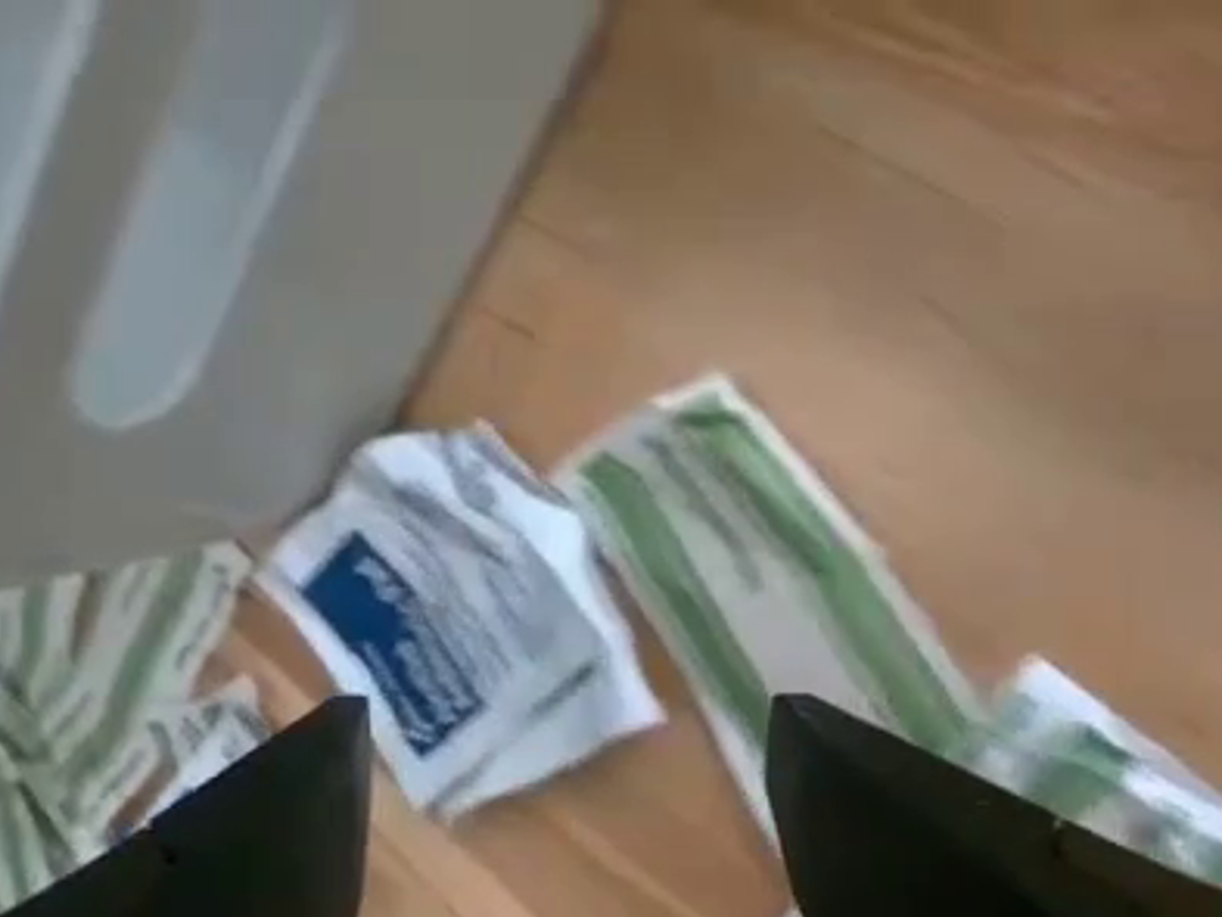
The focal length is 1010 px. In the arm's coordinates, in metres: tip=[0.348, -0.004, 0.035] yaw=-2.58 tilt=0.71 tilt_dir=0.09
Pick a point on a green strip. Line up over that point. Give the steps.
Green strip: pixel (766, 592)
Going straight down, the gripper lands at: (745, 680)
Offset right in the image ≈ 0.003 m
Offset up in the image ≈ 0.012 m
Image right, in the arm's axes = (cos(yaw), sin(yaw)) = (cos(-2.58), sin(-2.58)) = (-0.846, -0.533)
Image up, in the arm's axes = (-sin(yaw), cos(yaw)) = (0.533, -0.846)
Move = offset right × image right + offset up × image up = 0.003 × (-0.846, -0.533) + 0.012 × (0.533, -0.846) = (0.004, -0.012) m
Goal = tip + move = (0.348, -0.004) + (0.004, -0.012) = (0.352, -0.016) m
Length of the move = √(0.004² + (-0.012)²) = 0.013 m
Lined up before moving (within 0.02 m)? 0.013 < 0.02, so yes
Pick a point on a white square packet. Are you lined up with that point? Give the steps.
White square packet: pixel (467, 623)
Going straight down, the gripper lands at: (745, 680)
Offset right in the image ≈ -0.048 m
Offset up in the image ≈ 0.005 m
Image right, in the arm's axes = (cos(yaw), sin(yaw)) = (cos(-2.58), sin(-2.58)) = (-0.846, -0.533)
Image up, in the arm's axes = (-sin(yaw), cos(yaw)) = (0.533, -0.846)
Move = offset right × image right + offset up × image up = -0.048 × (-0.846, -0.533) + 0.005 × (0.533, -0.846) = (0.043, 0.021) m
Goal = tip + move = (0.348, -0.004) + (0.043, 0.021) = (0.391, 0.017) m
Length of the move = √(0.043² + 0.021²) = 0.048 m
Lined up (within 0.02 m)? 0.048 ≥ 0.02, so no
